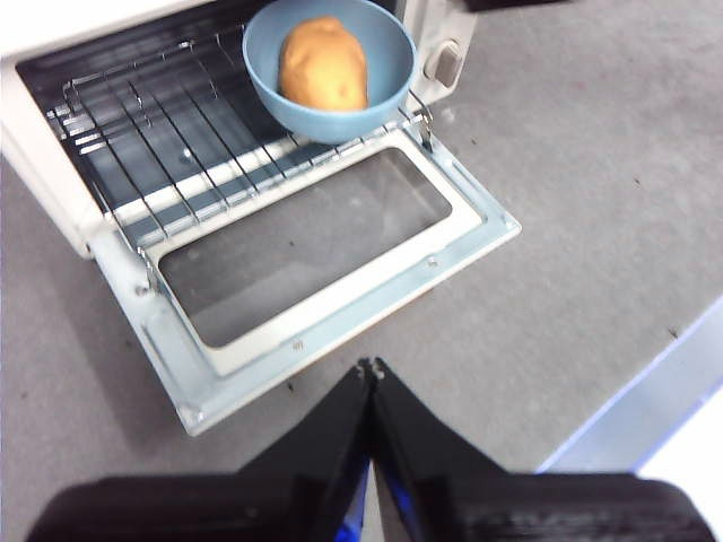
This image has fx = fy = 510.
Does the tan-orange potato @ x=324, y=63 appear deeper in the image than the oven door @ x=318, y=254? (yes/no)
no
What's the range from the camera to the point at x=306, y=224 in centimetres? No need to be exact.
about 45 cm
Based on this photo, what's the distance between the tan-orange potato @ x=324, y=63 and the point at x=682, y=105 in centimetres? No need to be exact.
about 44 cm
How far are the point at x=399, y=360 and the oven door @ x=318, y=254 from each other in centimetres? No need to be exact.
about 11 cm
